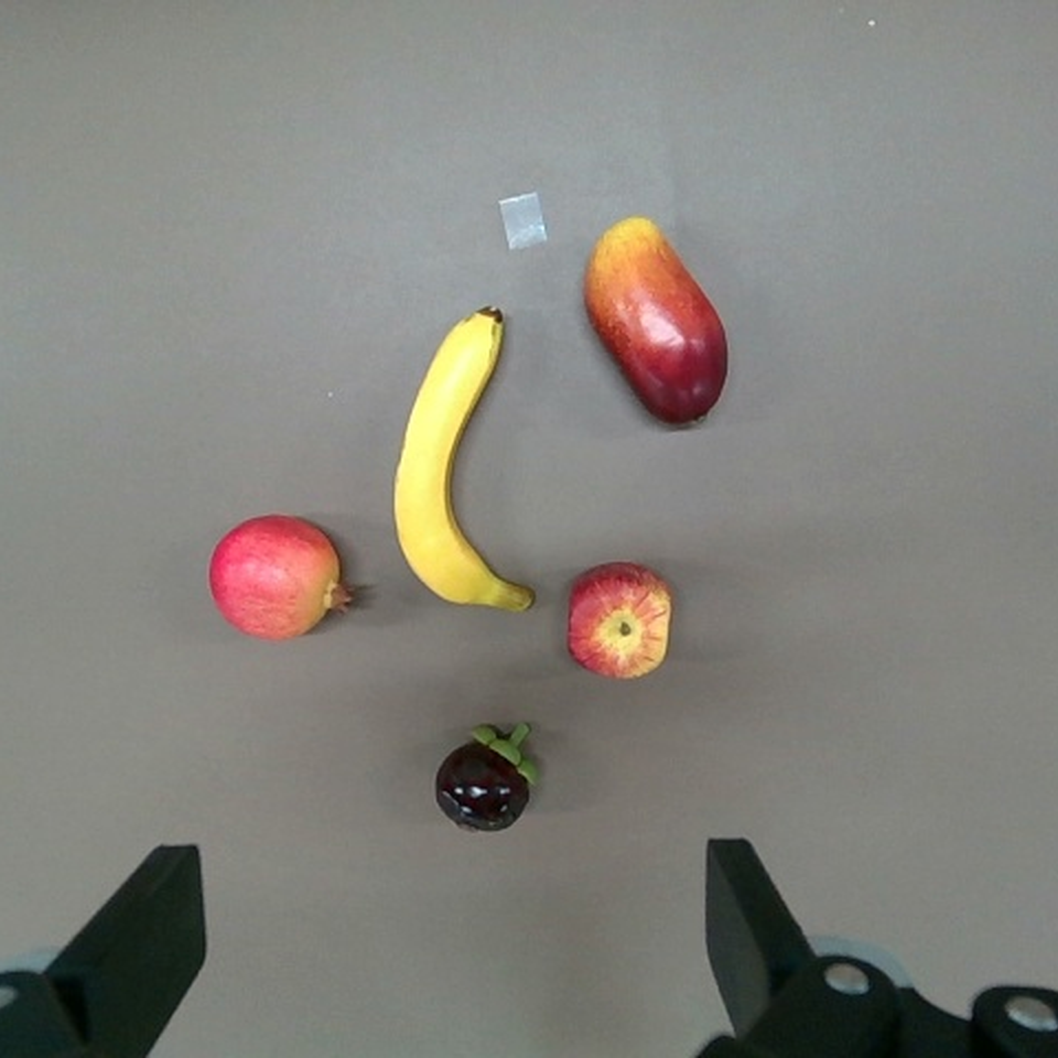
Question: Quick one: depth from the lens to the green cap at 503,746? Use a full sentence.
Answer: Seen from the camera, the green cap at 503,746 lies at a depth of 22 in.

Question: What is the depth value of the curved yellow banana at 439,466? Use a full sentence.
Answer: The distance between the lens and the curved yellow banana at 439,466 is 20 in.

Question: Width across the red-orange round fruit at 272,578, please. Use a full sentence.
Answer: The width of the red-orange round fruit at 272,578 is 3 in.

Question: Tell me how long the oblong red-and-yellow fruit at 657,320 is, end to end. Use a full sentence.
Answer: The length of the oblong red-and-yellow fruit at 657,320 is about 4 in.

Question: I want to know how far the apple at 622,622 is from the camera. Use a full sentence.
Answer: The apple at 622,622 appears at a camera distance of 20 in.

